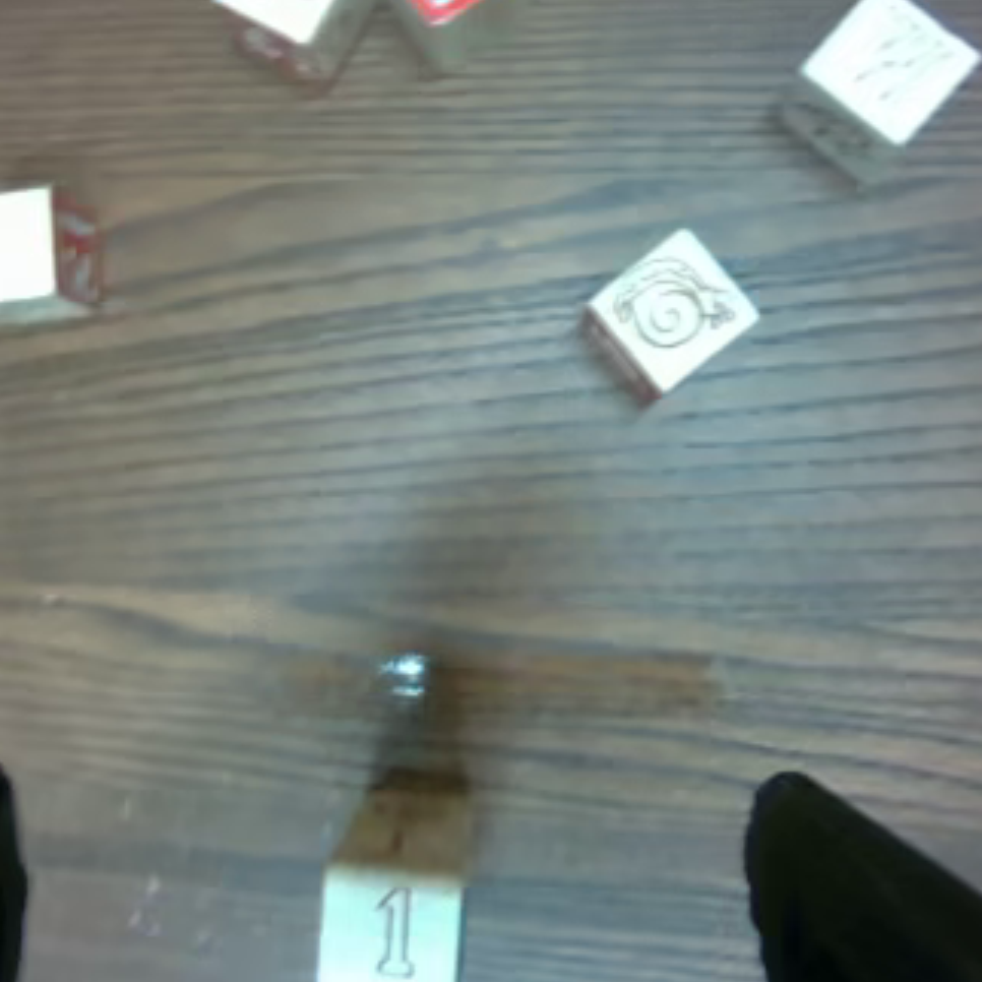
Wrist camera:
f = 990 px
- What two moves in the plane at right angles to the fingers would put the TCP in line with the numbered cube at pixel (888, 65)?
[1] 0.113 m left / 0.059 m up
[2] 0.113 m right / 0.059 m down
[3] 0.113 m left / 0.059 m down
[4] 0.113 m right / 0.059 m up
- 4
- With 0.11 m more along my pointing direction, would I still be short of the numbered cube at pixel (888, 65)?
[1] No
[2] Yes
- 2
